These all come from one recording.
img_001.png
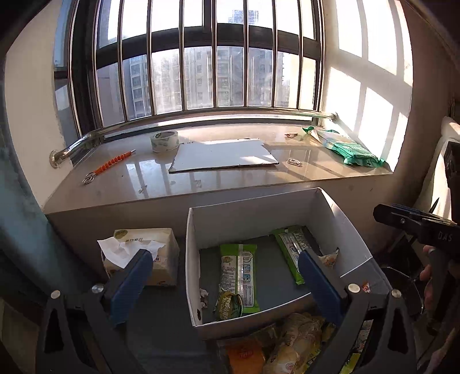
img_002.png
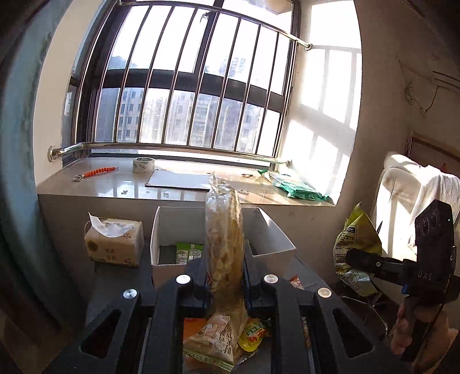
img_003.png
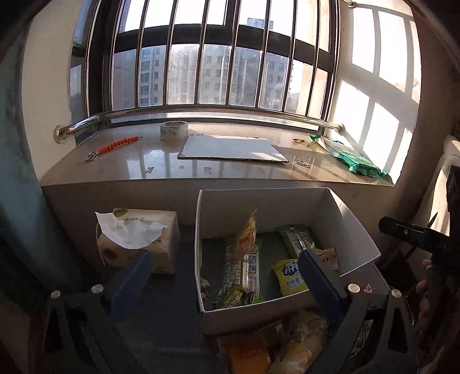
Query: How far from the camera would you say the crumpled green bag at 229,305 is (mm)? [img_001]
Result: 265 mm
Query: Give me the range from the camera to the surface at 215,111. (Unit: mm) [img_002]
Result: 817 mm
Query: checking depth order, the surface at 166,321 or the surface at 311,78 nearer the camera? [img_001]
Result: the surface at 166,321
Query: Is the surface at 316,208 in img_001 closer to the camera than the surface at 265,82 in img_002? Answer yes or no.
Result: yes
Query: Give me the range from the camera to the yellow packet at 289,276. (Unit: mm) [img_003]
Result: 253 mm
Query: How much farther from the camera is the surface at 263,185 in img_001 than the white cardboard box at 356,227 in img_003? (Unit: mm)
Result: 109 mm
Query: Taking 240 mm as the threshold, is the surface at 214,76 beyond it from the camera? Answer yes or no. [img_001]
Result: yes
